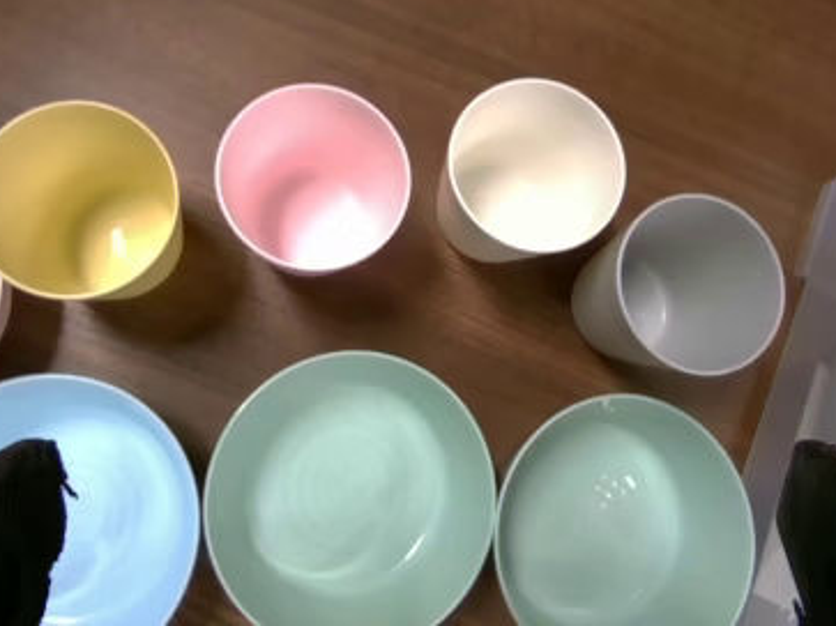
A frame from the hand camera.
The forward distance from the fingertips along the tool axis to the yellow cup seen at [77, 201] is 24.5 centimetres.
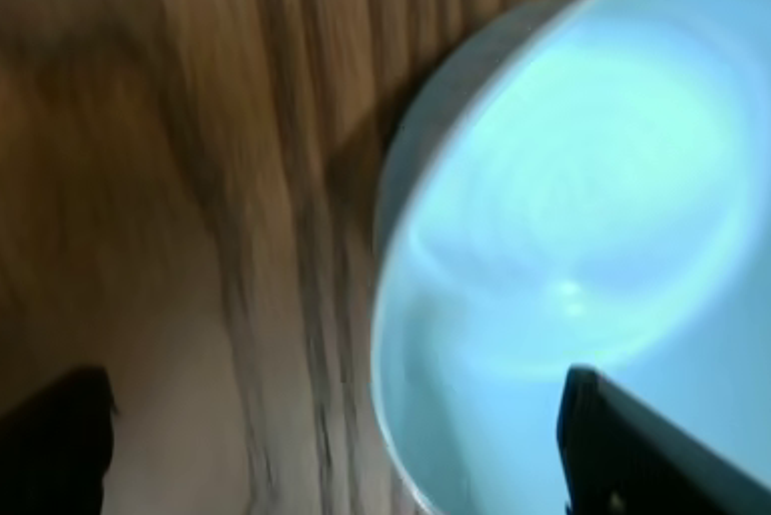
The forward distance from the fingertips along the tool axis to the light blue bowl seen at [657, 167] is 6.4 centimetres.
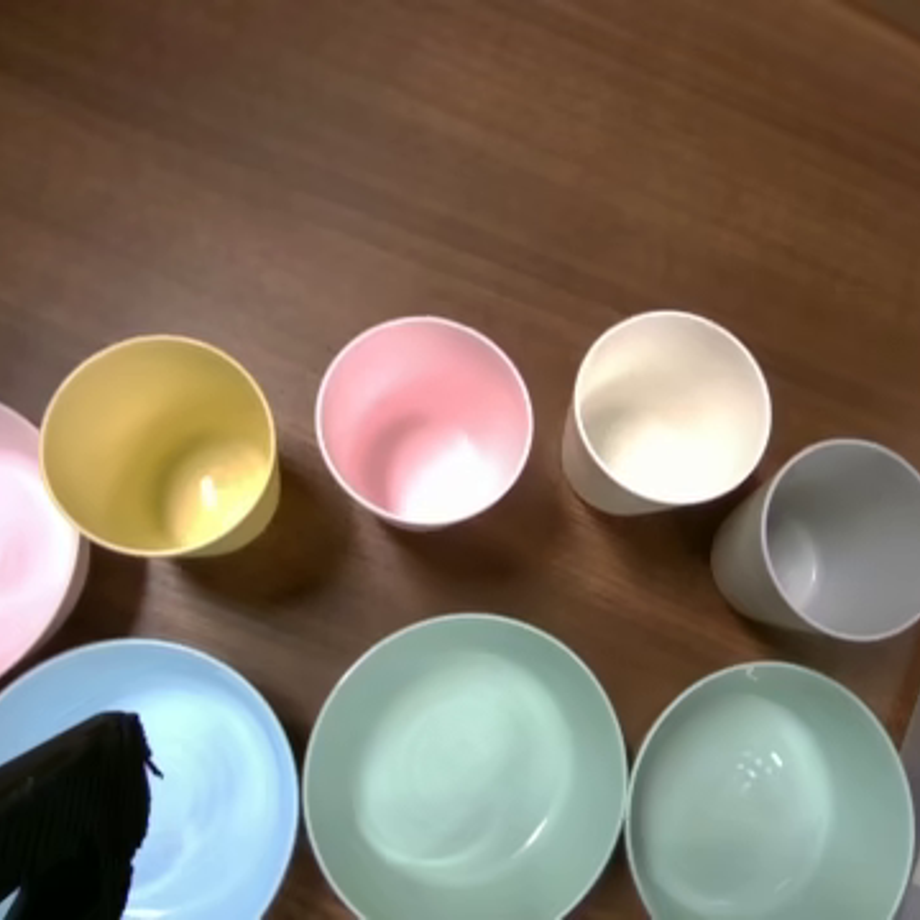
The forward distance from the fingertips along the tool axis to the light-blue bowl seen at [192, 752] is 17.6 centimetres.
